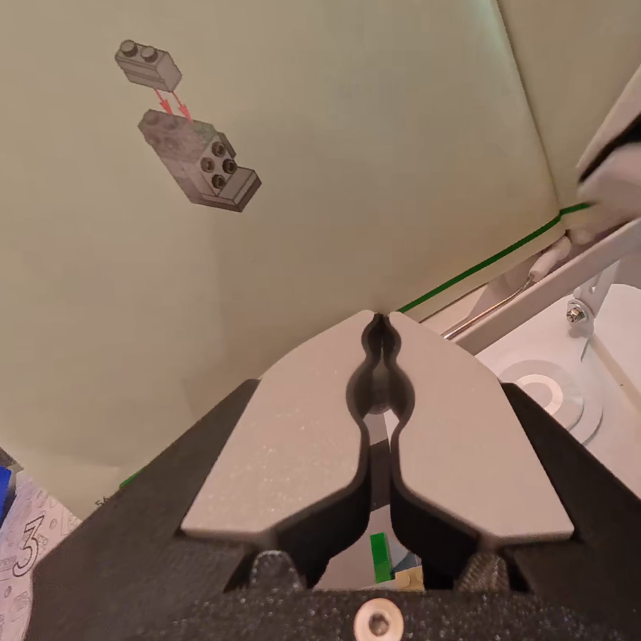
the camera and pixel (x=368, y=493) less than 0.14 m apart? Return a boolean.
true
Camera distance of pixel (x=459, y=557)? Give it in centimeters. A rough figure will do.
6 cm
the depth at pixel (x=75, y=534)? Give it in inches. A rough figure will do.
3 in
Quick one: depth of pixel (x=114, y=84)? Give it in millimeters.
112 mm
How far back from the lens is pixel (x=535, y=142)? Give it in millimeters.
129 mm
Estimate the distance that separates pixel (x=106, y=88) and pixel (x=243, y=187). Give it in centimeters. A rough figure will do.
4 cm
